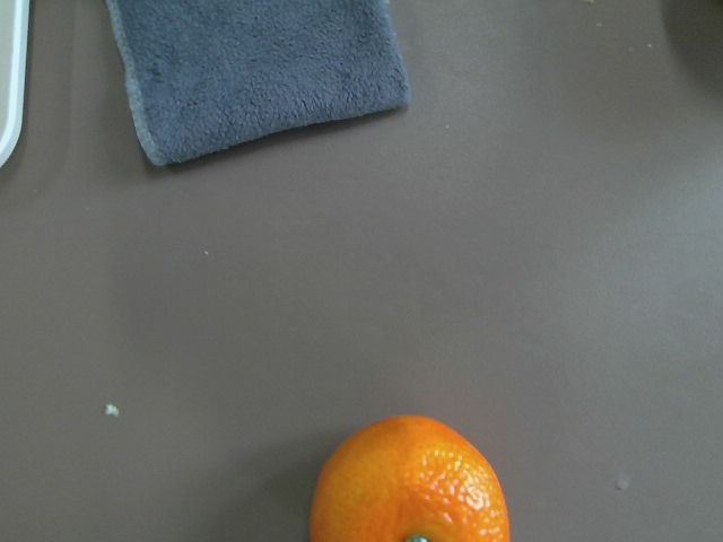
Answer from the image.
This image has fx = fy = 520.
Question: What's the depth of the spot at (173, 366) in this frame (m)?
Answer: Approx. 0.235 m

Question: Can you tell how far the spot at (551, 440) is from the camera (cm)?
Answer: Approx. 22.6 cm

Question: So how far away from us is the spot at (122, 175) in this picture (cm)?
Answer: Approx. 24.7 cm

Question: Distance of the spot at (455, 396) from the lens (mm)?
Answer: Approx. 229 mm

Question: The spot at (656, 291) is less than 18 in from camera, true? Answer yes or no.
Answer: Yes

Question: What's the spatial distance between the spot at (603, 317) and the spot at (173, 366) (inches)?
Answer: Approx. 7.6 in

